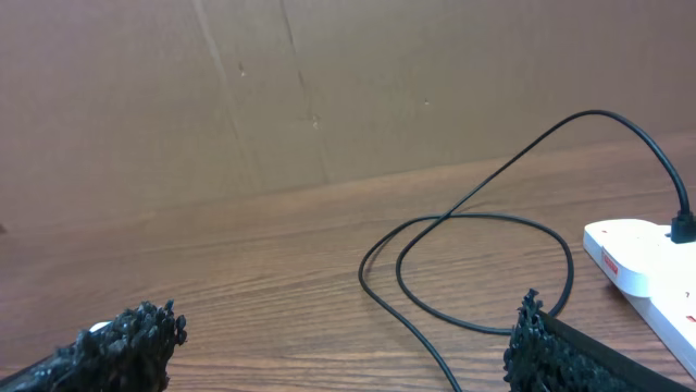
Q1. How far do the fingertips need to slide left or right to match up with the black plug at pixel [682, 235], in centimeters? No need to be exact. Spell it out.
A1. Right twenty-four centimetres.

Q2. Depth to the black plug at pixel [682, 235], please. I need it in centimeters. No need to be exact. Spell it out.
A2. Twenty-five centimetres.

